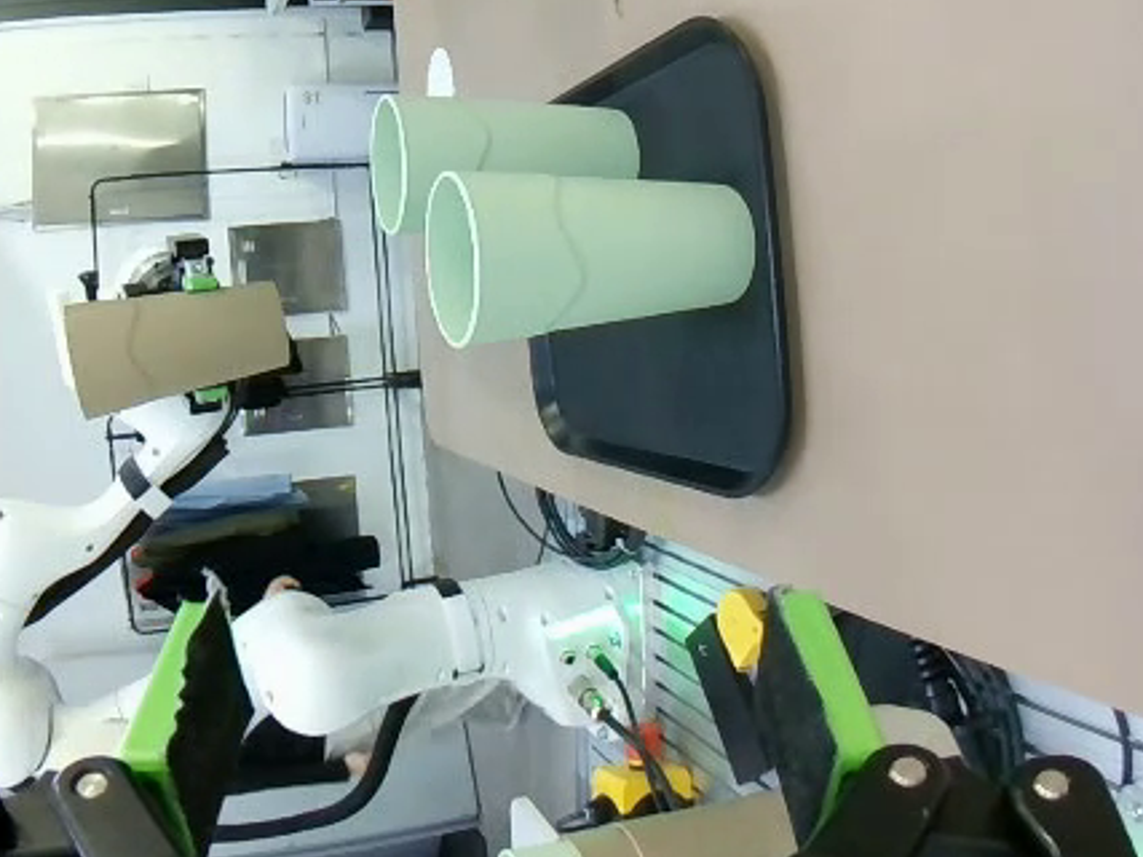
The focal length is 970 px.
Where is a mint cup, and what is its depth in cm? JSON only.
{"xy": [424, 135], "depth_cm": 54.8}
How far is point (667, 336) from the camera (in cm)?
59.0
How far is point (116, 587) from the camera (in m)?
4.076
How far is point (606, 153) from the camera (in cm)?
59.4
